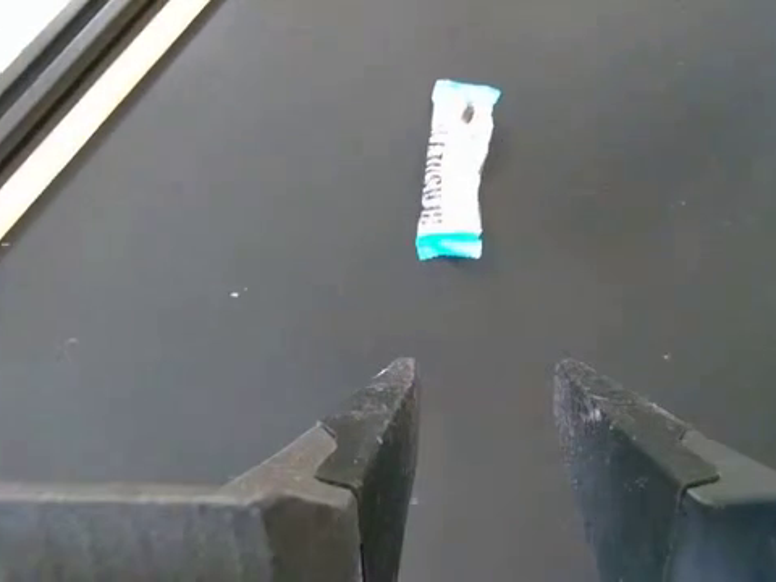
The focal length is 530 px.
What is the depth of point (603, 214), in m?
0.287
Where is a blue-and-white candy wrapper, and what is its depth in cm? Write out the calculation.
Location: (464, 102)
Endpoints: (446, 256), (467, 84)
Span in pixels = sqrt((467 - 446)^2 + (256 - 84)^2) = 173 px
Physical span ≈ 8.9 cm
Distance from the camera = focal length * physical span / span in pixels = 530 * 8.9 / 173 = 27.3 cm
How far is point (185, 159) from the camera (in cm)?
25.2
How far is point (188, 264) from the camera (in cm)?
24.8
